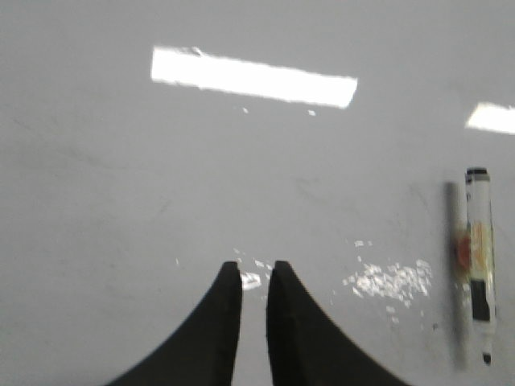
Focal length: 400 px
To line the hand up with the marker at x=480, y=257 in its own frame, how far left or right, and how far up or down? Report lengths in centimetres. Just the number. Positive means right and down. 16.1, 8.2
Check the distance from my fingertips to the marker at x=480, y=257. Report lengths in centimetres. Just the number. 23.2
